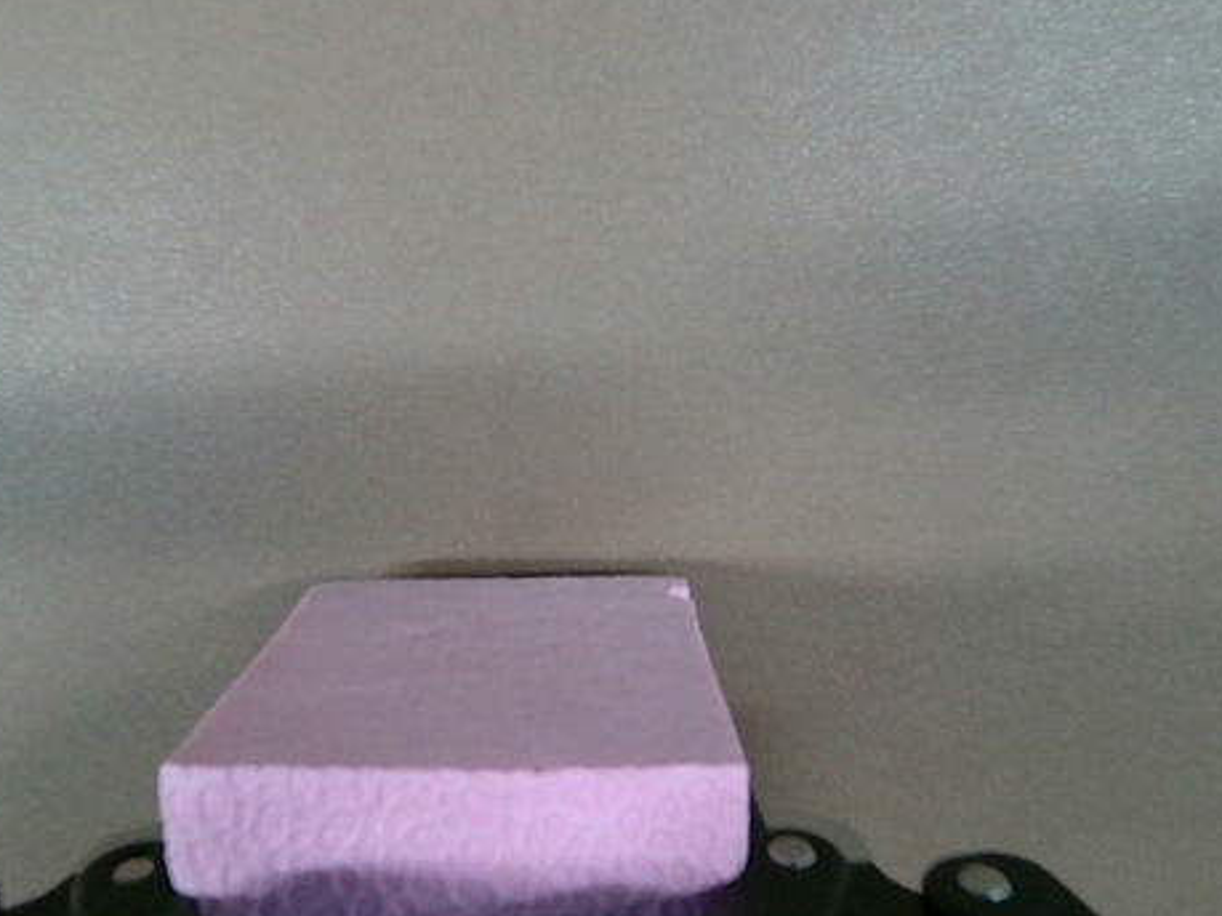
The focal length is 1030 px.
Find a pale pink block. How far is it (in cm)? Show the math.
Location: (493, 736)
Opposite edges: (187, 737), (736, 737)
Span in the image = 736 − 187 = 549 px
Real span ≈ 5.9 cm
Depth = focal length × real span / span in the image = 1030 × 5.9 / 549 = 11.1 cm
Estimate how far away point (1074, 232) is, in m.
0.17
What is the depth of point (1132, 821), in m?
0.17
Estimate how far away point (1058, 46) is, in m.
0.16
